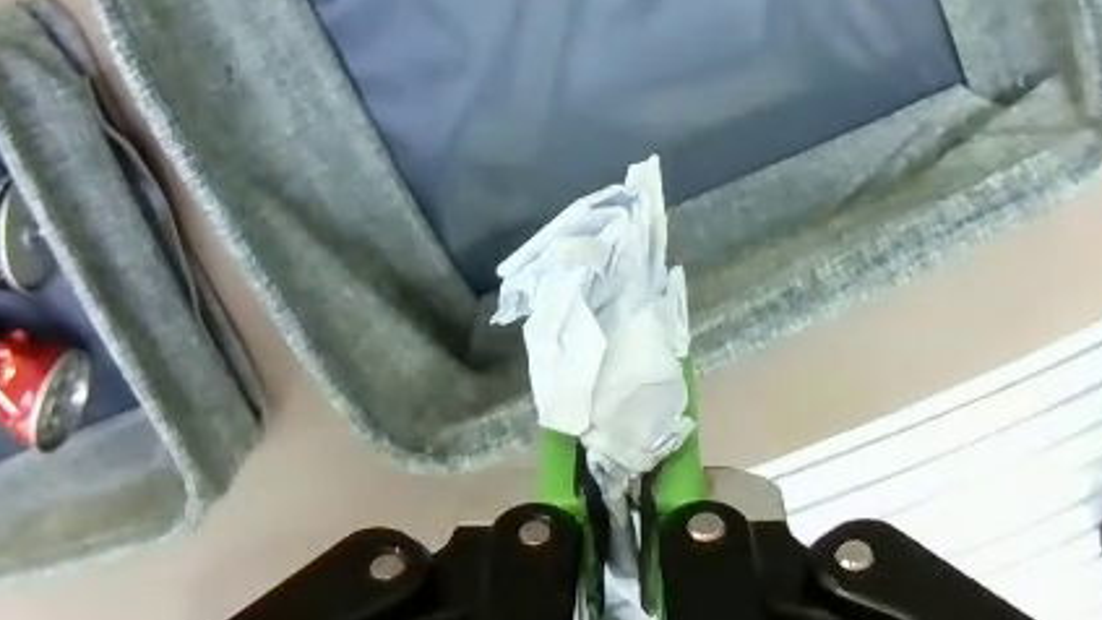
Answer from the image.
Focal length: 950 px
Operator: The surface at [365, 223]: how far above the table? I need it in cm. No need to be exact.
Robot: 2 cm
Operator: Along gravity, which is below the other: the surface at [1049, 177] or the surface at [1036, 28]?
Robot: the surface at [1036, 28]
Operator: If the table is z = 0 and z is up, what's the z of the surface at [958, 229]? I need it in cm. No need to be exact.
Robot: 7 cm
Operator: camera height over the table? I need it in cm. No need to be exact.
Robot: 35 cm
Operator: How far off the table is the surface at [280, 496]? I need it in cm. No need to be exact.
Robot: 0 cm
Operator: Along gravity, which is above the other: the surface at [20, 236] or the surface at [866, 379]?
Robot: the surface at [20, 236]
